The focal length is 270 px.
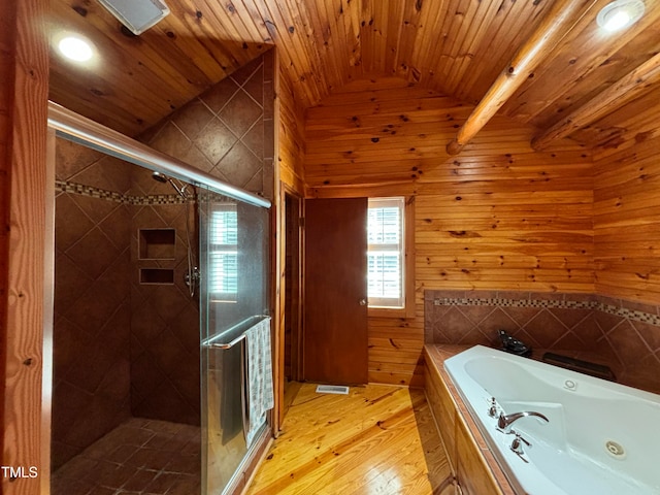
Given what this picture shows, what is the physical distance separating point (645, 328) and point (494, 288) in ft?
3.22

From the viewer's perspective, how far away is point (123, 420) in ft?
7.04

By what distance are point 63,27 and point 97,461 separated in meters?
2.56

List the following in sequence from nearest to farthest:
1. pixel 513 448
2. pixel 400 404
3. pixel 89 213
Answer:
pixel 513 448, pixel 89 213, pixel 400 404

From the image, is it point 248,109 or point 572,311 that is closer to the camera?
point 248,109

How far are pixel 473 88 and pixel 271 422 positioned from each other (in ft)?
10.6

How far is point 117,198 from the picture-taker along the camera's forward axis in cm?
216

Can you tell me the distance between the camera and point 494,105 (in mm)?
1831

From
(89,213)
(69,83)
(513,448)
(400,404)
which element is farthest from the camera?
(400,404)

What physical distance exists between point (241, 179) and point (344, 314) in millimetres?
1614

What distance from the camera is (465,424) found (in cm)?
149

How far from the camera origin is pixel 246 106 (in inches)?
78.6

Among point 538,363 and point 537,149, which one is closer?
point 538,363

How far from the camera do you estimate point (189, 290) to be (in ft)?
7.14

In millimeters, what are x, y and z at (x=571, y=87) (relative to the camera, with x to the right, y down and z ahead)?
(1740, -1154, 1973)

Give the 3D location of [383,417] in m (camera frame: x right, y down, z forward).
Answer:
(0.44, 1.41, 2.28)

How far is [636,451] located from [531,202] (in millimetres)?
1897

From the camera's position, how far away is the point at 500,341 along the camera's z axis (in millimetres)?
2600

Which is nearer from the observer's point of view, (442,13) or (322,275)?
(442,13)

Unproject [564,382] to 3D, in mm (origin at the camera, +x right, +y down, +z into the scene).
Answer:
(1592, 913, 1861)

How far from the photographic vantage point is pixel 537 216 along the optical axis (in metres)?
2.58

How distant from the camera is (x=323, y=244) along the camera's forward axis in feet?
9.32

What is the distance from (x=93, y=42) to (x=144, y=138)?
73cm
